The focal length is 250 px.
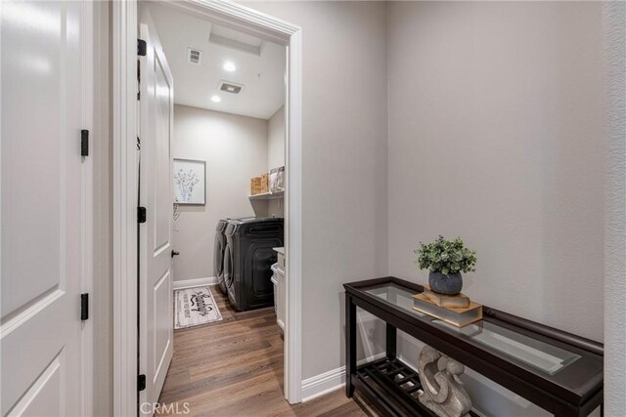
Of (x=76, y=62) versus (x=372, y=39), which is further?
(x=372, y=39)

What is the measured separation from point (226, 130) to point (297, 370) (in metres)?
3.65

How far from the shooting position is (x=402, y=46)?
1805 mm

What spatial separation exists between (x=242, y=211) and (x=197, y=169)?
0.95m

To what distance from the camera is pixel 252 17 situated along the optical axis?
1436mm

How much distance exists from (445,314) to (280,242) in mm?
2225

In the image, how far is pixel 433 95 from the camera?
1597 mm

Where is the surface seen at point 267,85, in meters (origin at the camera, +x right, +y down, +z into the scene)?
(-0.57, -1.56, 3.16)

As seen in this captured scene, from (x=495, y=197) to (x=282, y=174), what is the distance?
2214mm

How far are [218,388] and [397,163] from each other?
200 cm

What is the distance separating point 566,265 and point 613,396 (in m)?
0.63

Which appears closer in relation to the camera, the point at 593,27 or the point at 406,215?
the point at 593,27

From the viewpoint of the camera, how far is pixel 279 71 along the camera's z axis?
2.87 meters

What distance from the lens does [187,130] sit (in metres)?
3.80

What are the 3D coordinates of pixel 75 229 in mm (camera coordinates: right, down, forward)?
(-882, 76, 931)

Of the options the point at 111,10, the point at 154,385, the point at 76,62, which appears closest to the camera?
the point at 76,62

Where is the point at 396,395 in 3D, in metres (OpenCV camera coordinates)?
(0.47, 1.05, 1.40)

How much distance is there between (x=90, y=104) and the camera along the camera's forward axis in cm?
103

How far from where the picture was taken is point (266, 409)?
151 cm

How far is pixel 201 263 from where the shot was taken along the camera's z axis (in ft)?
12.7

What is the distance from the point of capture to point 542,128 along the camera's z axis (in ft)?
3.68

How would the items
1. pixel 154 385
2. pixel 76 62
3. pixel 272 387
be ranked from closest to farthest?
pixel 76 62 → pixel 154 385 → pixel 272 387

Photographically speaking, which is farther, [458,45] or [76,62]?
[458,45]
